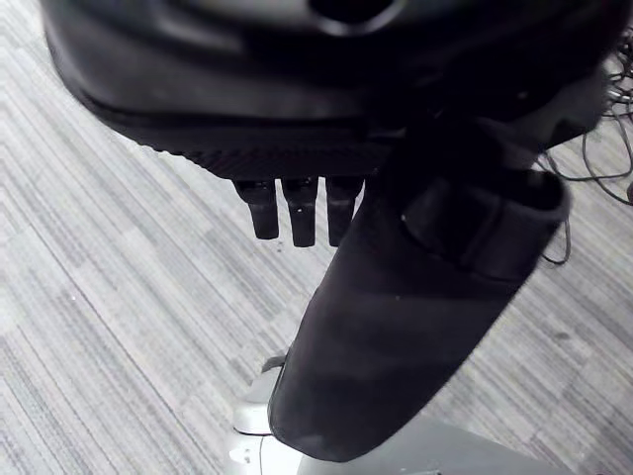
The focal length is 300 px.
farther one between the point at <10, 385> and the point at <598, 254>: The point at <598, 254>.
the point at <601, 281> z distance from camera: 25.9 inches.
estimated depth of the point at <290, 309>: 24.0 inches.
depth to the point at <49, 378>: 21.6 inches.
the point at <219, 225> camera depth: 26.3 inches.
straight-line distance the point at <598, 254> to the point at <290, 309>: 27.6 inches.
